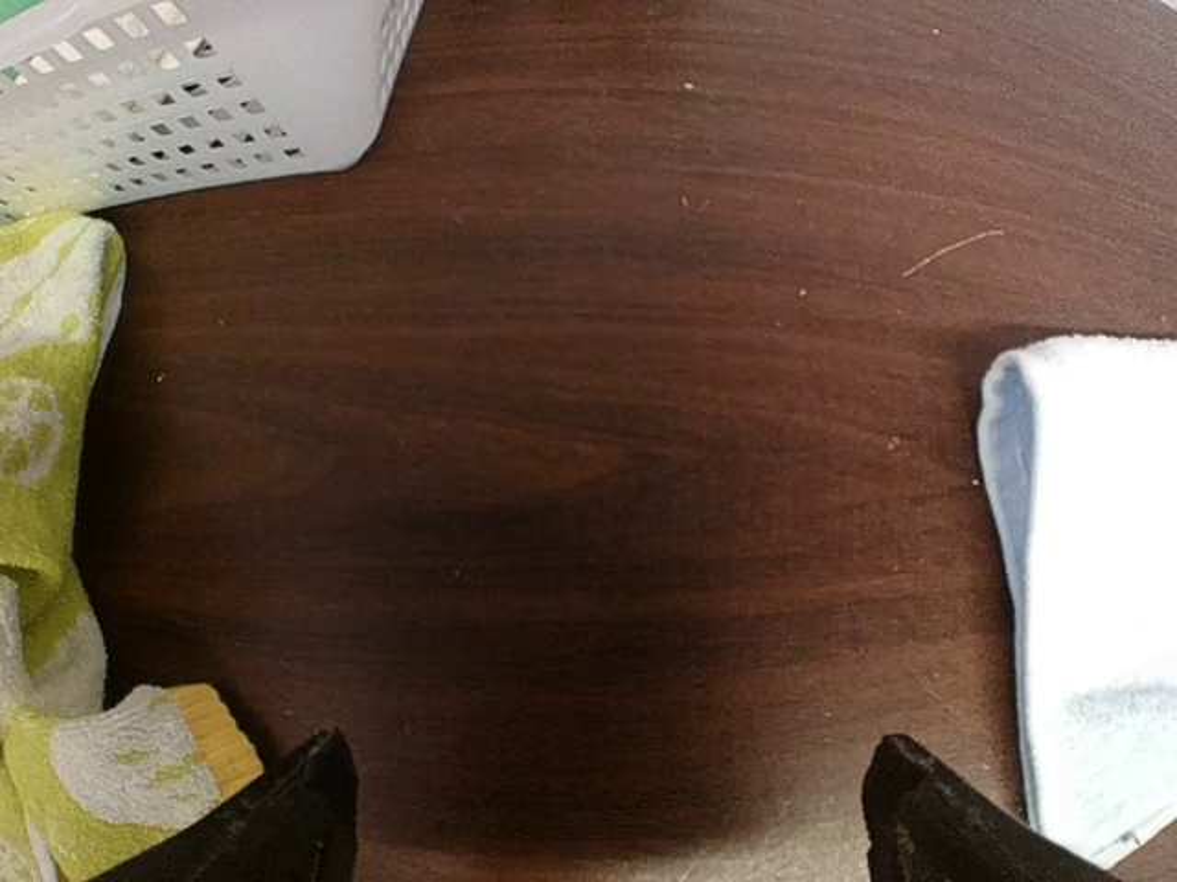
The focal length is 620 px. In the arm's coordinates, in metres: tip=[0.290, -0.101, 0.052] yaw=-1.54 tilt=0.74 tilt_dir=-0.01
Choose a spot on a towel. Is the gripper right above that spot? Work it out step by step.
Towel: at (1076, 432)
Spot straight below the gripper: (602, 743)
Error right in the picture ≈ 0.141 m
Error up in the picture ≈ 0.077 m
Picture right, in the arm's axes = (cos(yaw), sin(yaw)) = (cos(-1.54), sin(-1.54)) = (0.031, -1.000)
Picture up, in the arm's axes = (-sin(yaw), cos(yaw)) = (1.000, 0.031)
Move = error right · picture right + error up · picture up = 0.141 · (0.031, -1.000) + 0.077 · (1.000, 0.031) = (0.081, -0.139) m
New position = tip + move = (0.290, -0.101) + (0.081, -0.139) = (0.371, -0.240) m
Distance to move = √(0.081² + (-0.139)²) = 0.161 m
Lined up (within 0.02 m)? 0.161 ≥ 0.02, so no
